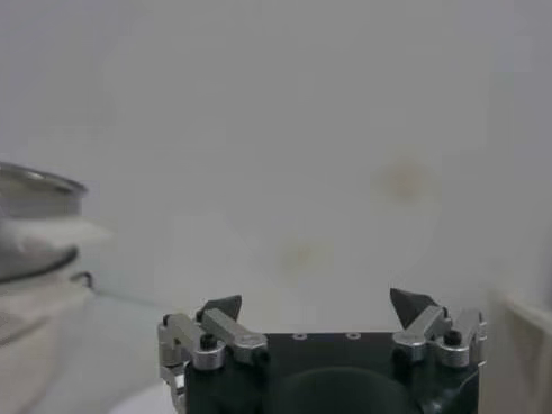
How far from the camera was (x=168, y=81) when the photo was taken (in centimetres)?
67.1

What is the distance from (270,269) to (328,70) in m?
0.37

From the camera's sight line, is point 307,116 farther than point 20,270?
Yes

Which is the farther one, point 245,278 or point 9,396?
point 245,278

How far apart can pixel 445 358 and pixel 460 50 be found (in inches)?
26.10

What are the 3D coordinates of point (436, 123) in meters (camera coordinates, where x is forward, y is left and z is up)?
(0.650, -0.289, 0.150)

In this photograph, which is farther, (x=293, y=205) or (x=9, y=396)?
(x=293, y=205)

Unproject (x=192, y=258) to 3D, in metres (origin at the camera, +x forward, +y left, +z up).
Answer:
(0.675, 0.147, -0.091)

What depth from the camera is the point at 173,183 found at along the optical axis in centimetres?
67.2

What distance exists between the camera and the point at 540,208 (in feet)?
2.13

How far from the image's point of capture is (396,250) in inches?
26.07

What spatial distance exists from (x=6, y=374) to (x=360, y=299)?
510 mm

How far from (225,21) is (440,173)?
0.47 meters

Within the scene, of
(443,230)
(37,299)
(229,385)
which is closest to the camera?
(229,385)

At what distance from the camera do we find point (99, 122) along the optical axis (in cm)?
67.5

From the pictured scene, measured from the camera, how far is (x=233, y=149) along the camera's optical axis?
2.186 feet

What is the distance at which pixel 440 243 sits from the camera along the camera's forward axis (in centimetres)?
65.9

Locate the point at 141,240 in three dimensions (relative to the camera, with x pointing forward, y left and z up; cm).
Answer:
(67.6, 23.8, -5.9)

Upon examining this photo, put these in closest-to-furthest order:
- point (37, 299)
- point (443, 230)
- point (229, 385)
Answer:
1. point (229, 385)
2. point (37, 299)
3. point (443, 230)

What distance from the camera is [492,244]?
0.66 meters

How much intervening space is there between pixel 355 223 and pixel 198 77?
0.38 m

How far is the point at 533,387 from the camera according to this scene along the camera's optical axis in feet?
2.15

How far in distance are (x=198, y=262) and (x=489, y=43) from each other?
0.65 metres
